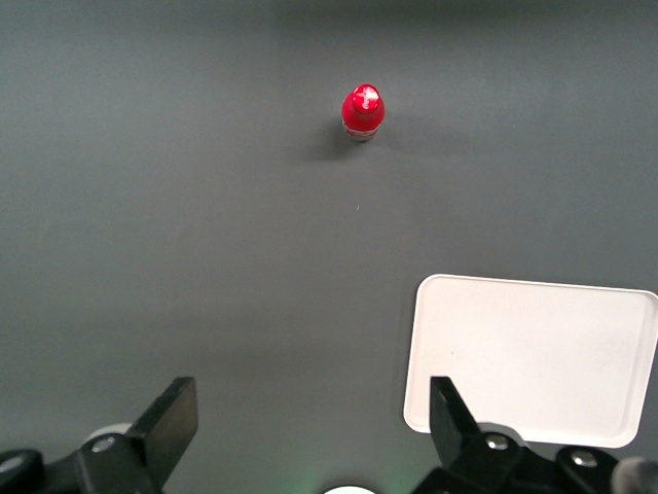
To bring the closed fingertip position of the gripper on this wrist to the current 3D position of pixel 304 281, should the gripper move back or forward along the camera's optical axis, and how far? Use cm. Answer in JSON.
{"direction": "forward", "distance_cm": 45.5}

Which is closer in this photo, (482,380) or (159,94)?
(159,94)

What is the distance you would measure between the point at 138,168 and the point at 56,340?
313 millimetres

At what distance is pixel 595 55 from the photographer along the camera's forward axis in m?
0.546

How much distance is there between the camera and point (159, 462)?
0.364 feet

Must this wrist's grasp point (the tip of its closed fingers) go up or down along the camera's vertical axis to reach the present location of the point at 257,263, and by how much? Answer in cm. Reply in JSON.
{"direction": "up", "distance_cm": 2.8}

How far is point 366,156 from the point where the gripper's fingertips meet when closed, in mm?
463

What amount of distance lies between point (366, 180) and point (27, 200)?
1.673ft

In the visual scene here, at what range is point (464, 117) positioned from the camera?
1.848ft

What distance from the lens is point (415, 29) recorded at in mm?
543

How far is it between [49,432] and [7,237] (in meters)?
0.333

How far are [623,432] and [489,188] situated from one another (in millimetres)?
465

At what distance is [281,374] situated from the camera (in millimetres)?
636

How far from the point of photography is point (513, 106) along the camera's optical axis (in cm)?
55.9

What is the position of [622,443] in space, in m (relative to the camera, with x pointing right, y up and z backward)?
(0.476, -0.322, -0.647)

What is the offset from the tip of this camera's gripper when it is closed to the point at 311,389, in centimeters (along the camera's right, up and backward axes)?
(-2.7, -17.6, -48.5)

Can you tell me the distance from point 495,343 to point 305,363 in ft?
0.984

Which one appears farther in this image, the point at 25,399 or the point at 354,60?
the point at 25,399

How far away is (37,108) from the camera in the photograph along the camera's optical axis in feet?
1.858

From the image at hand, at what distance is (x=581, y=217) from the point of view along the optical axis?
1.922 ft

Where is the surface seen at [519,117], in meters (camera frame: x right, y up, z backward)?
(0.266, 0.185, -0.562)

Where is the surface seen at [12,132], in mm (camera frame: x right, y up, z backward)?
(-468, 168, -572)

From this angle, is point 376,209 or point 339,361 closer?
point 376,209

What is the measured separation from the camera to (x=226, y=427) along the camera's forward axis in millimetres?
654

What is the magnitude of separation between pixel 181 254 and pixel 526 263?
0.526 metres
